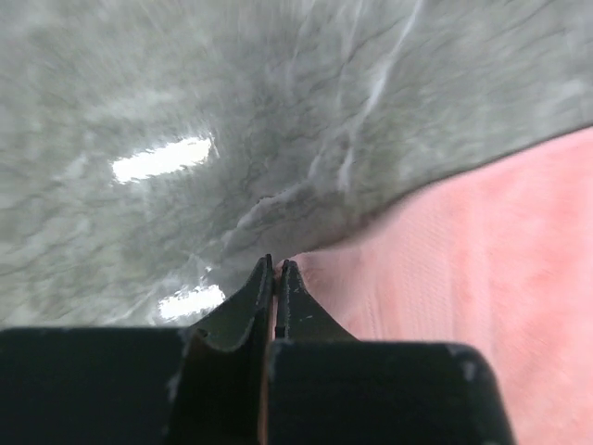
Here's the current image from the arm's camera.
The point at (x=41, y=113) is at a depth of 15 centimeters.
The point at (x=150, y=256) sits 17 centimeters from the camera.
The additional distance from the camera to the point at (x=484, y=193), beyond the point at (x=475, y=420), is 16 centimeters.
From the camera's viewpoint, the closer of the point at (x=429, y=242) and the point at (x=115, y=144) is the point at (x=115, y=144).
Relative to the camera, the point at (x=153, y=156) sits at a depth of 16 centimeters.
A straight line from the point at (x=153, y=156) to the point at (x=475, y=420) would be 16 centimeters long.
